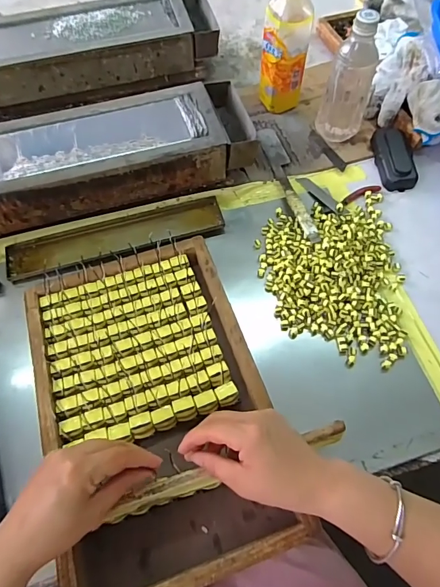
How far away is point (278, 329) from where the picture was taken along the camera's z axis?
501 millimetres

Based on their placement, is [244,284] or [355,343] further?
[244,284]

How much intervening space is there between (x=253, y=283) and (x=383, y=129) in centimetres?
33.8

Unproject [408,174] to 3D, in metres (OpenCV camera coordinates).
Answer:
(0.279, -0.176, 0.579)

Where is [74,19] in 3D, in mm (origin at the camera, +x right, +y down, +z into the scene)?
(-237, -445, 640)

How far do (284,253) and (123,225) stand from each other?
230 mm

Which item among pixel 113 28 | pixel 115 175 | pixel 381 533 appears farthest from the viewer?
pixel 113 28

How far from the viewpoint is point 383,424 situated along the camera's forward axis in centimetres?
44.0

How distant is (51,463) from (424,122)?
63.7cm

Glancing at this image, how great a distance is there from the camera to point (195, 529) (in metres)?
0.40

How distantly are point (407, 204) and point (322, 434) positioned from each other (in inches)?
15.06

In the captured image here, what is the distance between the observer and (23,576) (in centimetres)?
29.1

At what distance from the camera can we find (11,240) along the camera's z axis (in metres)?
0.56

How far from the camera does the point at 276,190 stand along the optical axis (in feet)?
1.96

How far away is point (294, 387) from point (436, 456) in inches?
6.42

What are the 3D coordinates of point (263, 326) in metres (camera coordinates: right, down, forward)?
(0.056, 0.042, 0.504)

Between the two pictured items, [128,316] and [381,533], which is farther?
[128,316]

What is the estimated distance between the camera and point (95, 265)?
0.48 meters

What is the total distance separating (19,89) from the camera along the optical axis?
637mm

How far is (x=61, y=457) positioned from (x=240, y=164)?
422mm

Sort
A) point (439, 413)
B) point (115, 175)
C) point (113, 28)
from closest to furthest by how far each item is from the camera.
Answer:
point (439, 413) → point (115, 175) → point (113, 28)

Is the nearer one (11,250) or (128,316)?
(128,316)

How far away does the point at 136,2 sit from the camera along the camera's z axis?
678 millimetres
